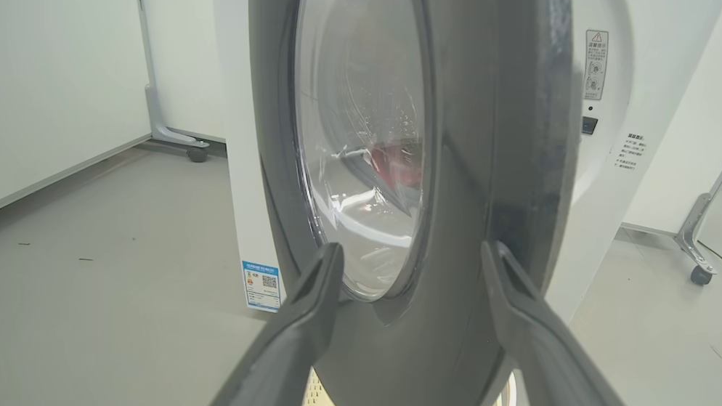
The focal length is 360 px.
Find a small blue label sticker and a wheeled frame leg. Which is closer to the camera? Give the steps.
Small blue label sticker: at (262, 275), depth ≈ 63.1 cm
Wheeled frame leg: at (685, 237), depth ≈ 115.0 cm
Comparison: 63.1 < 115.0
Answer: small blue label sticker
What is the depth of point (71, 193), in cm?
92.6
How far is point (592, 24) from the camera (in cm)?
40.6
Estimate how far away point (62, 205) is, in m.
0.88
